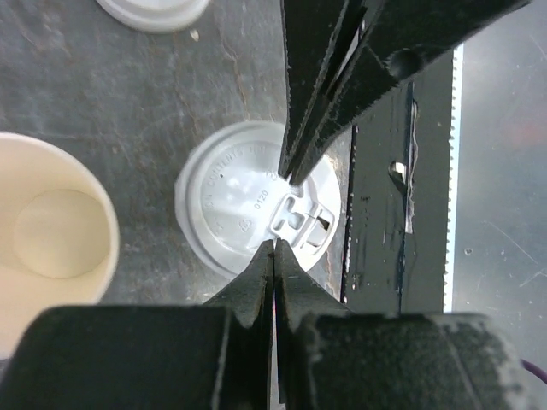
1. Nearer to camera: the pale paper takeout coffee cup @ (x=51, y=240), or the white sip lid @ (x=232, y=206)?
white sip lid
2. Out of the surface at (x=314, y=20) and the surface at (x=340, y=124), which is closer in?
surface at (x=314, y=20)
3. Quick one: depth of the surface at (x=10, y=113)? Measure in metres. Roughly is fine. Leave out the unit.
0.22
